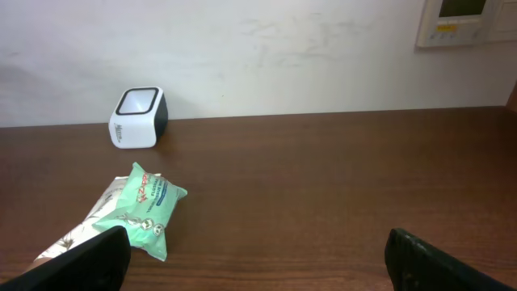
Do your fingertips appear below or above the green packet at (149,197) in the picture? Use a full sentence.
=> In the picture, the fingertips are below the green packet at (149,197).
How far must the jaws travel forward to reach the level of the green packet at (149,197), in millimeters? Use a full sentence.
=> Along the gripper's pointing direction, the green packet at (149,197) lies ahead of the fingertips by 184 millimeters.
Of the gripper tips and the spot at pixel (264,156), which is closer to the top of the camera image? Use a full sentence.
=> The spot at pixel (264,156) is closer to the top edge than the gripper tips.
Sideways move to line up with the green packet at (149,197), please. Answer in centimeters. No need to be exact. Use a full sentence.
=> To line the gripper up with the green packet at (149,197), it needs to move 13 centimeters to the left.
